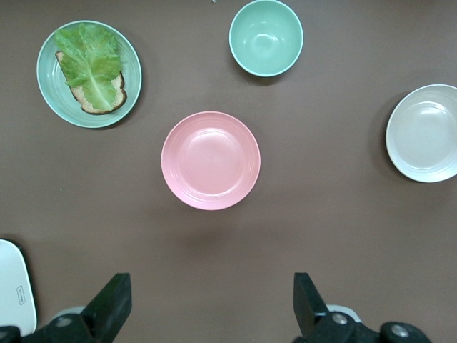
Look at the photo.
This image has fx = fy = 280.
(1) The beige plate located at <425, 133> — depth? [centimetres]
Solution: Roughly 57.3 cm
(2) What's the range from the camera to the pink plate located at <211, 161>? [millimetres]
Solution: Roughly 575 mm
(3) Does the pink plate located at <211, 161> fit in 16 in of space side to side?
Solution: Yes
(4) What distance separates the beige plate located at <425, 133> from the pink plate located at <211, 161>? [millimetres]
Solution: Roughly 451 mm
